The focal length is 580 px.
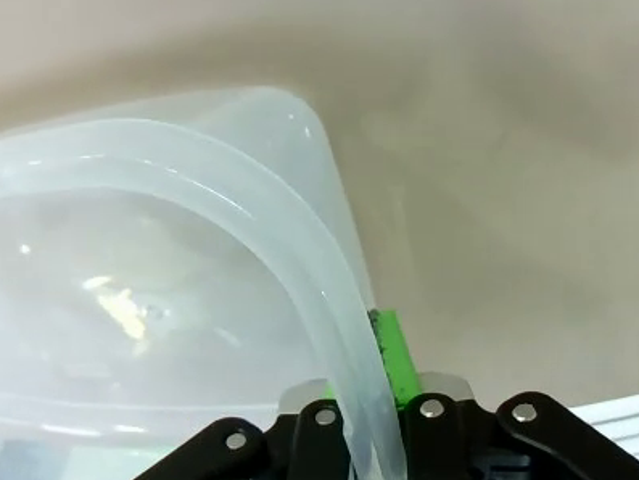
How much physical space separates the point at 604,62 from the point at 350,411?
0.120m

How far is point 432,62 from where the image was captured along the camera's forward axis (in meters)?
0.159

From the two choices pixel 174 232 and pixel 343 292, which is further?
pixel 174 232

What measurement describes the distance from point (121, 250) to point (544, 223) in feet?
0.475

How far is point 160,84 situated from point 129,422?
16.5 centimetres

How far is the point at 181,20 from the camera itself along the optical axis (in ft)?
0.535

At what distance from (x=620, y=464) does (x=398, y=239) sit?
0.386 feet

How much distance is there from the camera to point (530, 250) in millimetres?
189

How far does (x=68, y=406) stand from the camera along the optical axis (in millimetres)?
265

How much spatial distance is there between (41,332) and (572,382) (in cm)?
22.7

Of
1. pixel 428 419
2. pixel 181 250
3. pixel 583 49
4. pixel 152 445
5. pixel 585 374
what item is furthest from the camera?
pixel 152 445

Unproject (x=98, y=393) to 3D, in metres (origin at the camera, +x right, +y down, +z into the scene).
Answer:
(-0.103, 0.072, 0.253)

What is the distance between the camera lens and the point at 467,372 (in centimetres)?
22.6

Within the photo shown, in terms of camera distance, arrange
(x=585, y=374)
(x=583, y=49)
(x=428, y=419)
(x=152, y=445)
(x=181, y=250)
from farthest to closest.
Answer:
(x=152, y=445), (x=585, y=374), (x=181, y=250), (x=583, y=49), (x=428, y=419)

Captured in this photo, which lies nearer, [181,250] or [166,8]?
[166,8]

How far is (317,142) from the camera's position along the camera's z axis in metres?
0.177

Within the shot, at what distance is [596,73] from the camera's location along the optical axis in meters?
0.152

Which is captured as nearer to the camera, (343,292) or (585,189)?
(343,292)

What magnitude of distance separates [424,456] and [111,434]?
0.218 meters

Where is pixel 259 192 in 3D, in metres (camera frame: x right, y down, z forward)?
(-0.011, -0.009, 0.105)

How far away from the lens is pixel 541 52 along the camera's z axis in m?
0.151

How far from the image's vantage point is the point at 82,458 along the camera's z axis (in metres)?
0.272

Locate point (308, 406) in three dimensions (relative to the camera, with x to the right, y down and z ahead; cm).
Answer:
(-0.2, 3.3, 11.3)
